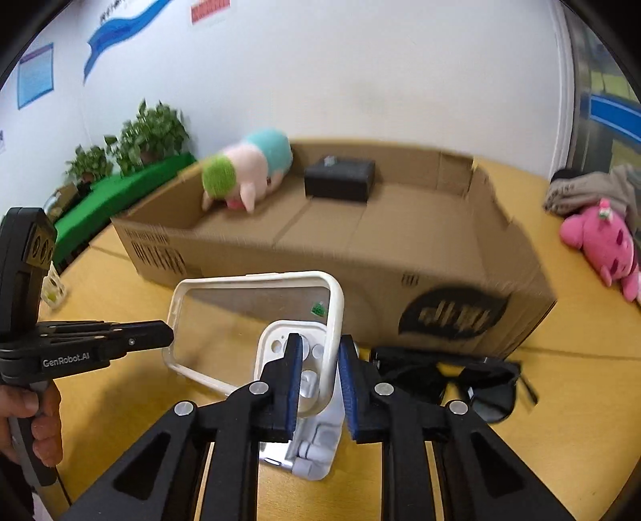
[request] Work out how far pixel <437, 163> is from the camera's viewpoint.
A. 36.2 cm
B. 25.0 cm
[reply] A.
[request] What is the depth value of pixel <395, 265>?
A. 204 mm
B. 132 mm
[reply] B.
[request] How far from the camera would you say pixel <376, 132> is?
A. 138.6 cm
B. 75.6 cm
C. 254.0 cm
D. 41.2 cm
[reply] B.
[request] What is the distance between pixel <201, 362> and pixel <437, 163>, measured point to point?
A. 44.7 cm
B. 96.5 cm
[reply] A.
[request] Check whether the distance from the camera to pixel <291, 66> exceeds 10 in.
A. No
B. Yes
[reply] B.
